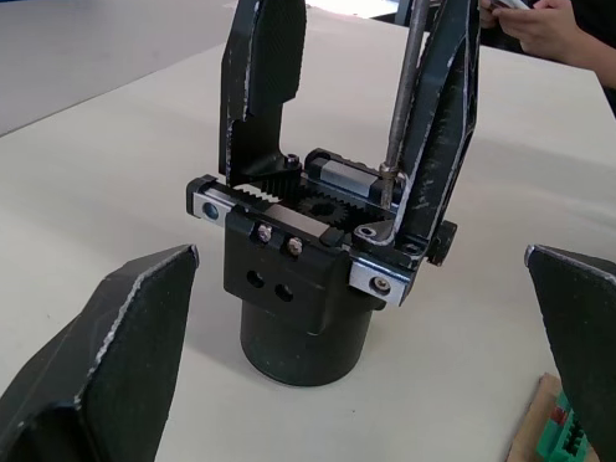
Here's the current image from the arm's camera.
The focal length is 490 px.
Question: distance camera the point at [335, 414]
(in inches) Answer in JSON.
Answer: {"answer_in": 6.5}

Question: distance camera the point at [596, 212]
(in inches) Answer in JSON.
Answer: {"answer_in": 11.8}

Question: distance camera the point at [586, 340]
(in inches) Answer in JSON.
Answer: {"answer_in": 3.1}

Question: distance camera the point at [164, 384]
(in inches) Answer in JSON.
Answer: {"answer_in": 3.4}

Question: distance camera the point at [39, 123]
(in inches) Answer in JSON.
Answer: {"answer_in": 12.2}

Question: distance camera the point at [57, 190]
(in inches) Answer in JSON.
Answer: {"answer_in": 9.9}

